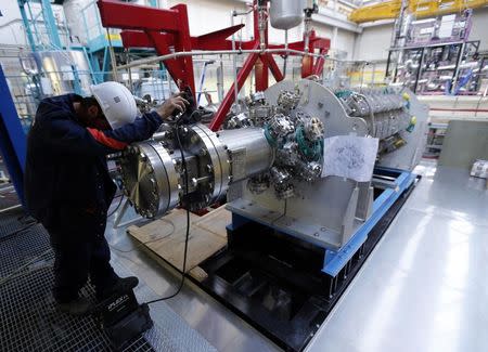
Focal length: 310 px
Query: Judging by the image, how wide do you think the silver cylinder at (247, 152) is?
Result: 0.35m
Query: Tell me how wide the dark work trousers at (79, 253) is.
Result: 0.40m
